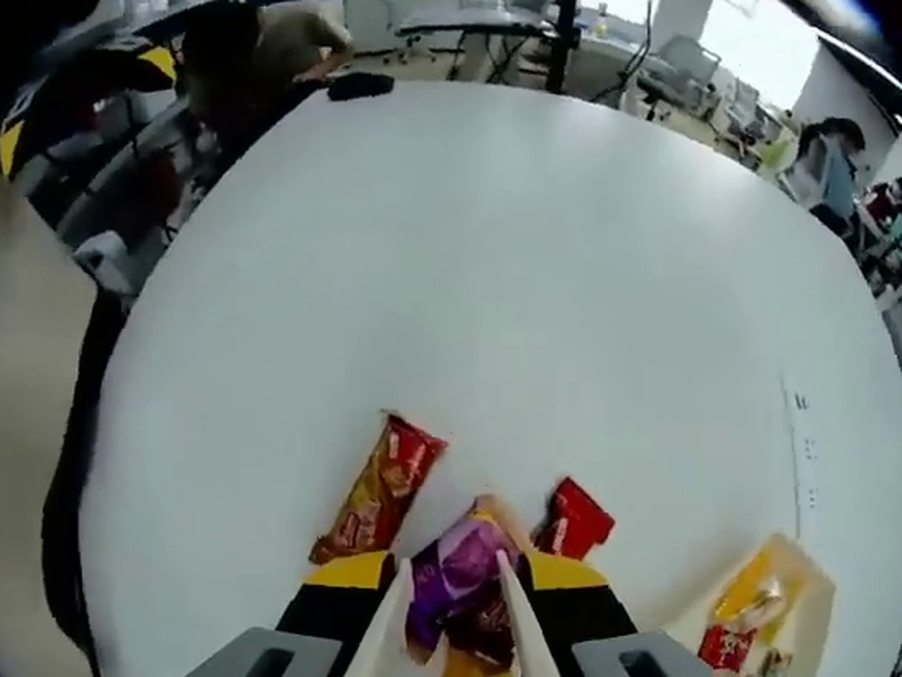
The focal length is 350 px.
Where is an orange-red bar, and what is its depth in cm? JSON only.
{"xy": [377, 490], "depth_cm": 14.9}
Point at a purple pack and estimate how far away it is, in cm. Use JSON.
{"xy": [459, 571], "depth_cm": 13.1}
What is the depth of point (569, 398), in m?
0.18
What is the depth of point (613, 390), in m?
0.18
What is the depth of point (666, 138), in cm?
34.7
